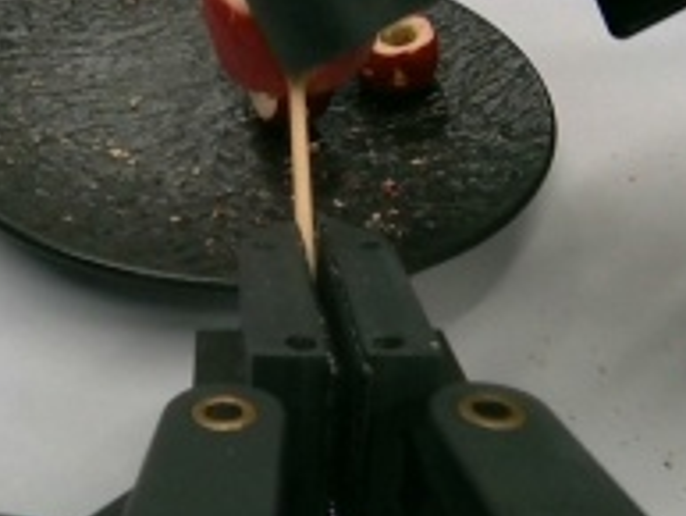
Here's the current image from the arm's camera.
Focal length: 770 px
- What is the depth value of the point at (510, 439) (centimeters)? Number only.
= 7.0
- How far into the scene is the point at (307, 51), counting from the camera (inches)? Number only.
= 4.7
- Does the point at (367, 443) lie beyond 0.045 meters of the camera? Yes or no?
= yes
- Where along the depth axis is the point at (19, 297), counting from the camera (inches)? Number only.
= 7.7
